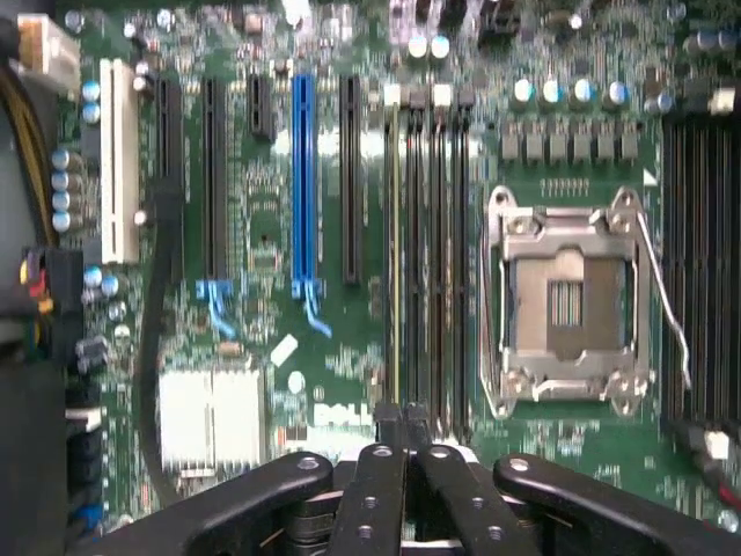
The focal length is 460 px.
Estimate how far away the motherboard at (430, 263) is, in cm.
20.5
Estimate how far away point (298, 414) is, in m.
0.207
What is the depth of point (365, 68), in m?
0.204
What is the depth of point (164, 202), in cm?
18.4
